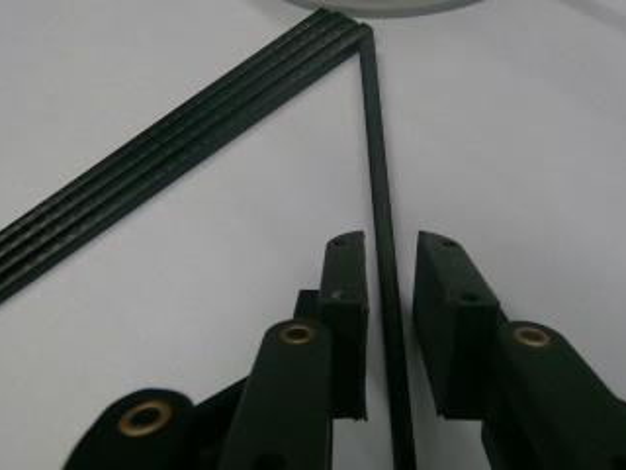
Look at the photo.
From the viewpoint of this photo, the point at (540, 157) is 130 millimeters away.
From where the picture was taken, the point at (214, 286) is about 128 millimeters away.
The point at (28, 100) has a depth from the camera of 178 millimeters.
